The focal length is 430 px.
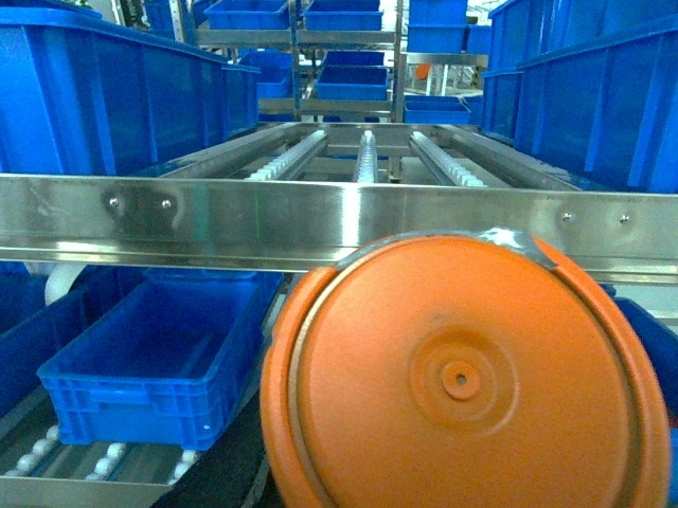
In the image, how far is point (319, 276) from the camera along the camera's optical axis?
0.237 ft

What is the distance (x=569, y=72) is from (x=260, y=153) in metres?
0.55

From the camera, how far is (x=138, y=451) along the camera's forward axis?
2.673ft

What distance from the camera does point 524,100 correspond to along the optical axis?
77.7 centimetres

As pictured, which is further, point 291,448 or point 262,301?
point 262,301

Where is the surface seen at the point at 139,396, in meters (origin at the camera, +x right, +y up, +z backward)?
(-0.357, -0.229, -0.726)

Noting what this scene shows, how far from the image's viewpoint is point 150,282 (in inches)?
44.08

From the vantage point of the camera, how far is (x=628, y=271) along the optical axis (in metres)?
0.44

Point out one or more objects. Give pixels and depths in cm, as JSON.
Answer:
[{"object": "orange cap", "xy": [466, 381], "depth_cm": 7.3}]

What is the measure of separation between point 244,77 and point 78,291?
2.260 feet

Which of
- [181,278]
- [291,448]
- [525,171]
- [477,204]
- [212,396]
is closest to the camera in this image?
[291,448]

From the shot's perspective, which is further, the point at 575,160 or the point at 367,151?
the point at 367,151

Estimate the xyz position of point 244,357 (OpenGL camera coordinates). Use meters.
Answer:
(-0.235, -0.215, -0.969)

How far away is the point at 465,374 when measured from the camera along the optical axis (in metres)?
0.07

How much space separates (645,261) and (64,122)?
613mm

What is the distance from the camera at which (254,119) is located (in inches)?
47.78

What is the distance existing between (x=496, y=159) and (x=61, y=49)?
0.61m

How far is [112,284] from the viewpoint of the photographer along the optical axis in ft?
4.09
